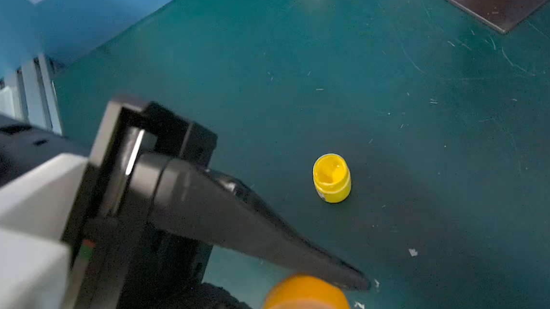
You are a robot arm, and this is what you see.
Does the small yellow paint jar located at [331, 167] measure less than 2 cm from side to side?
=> No
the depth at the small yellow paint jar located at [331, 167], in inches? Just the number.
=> 11.5
